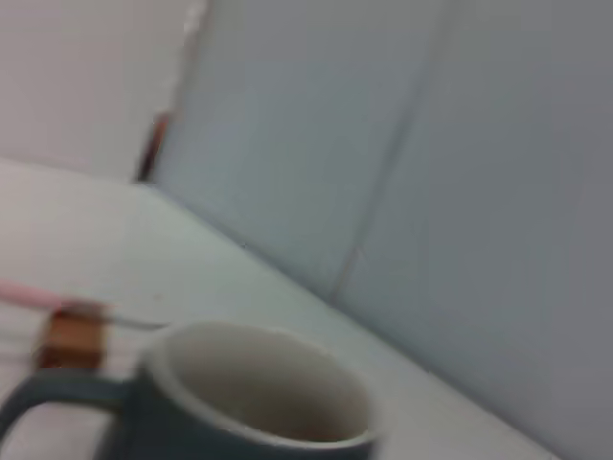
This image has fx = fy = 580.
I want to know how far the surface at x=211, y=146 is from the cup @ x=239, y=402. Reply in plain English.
Close to 23.4 inches.
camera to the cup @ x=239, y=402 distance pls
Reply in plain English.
I'd say 8.3 inches.
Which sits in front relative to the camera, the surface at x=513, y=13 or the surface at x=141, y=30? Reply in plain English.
The surface at x=513, y=13 is nearer.
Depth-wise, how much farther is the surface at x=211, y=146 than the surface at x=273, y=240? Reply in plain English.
Around 4.1 inches, I think.
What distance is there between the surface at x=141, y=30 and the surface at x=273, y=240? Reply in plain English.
Somewhere around 13.0 inches.
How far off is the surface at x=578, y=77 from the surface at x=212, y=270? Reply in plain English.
Around 14.2 inches, point to point.
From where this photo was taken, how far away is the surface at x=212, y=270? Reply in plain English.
Close to 22.2 inches.
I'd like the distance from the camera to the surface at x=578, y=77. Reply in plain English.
It's about 17.8 inches away.
